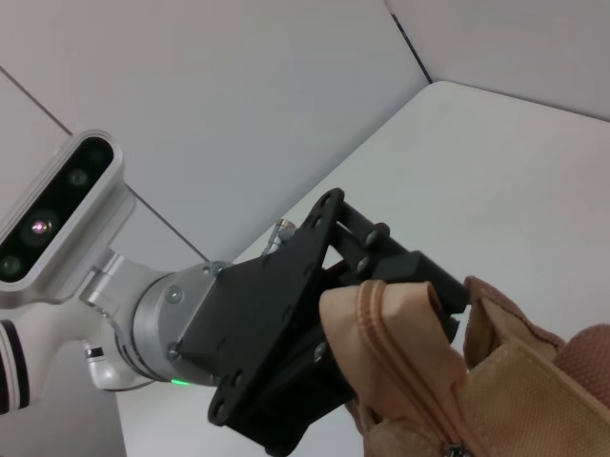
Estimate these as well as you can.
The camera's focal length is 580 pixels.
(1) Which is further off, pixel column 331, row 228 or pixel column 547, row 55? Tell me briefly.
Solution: Probably pixel column 547, row 55.
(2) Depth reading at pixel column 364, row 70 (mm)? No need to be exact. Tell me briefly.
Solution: Roughly 772 mm.
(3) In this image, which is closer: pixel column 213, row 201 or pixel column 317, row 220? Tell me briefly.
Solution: Going with pixel column 317, row 220.
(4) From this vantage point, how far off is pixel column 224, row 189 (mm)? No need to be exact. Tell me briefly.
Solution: Maybe 760 mm.
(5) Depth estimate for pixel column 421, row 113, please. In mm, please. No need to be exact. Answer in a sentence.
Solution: I'd estimate 745 mm.
